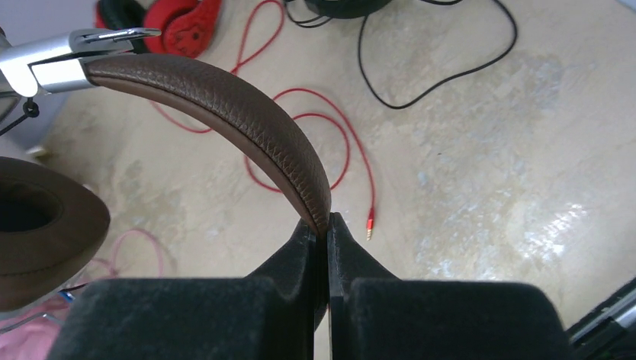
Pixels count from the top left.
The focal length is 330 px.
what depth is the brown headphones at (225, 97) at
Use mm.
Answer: about 104 millimetres
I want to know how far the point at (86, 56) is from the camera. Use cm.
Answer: about 10.6 centimetres
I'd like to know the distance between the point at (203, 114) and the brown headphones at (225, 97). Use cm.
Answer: about 0.8 centimetres
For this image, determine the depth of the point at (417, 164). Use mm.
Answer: about 367 millimetres
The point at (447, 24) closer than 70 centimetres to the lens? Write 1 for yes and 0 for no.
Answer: 1
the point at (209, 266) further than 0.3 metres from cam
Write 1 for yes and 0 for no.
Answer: 1
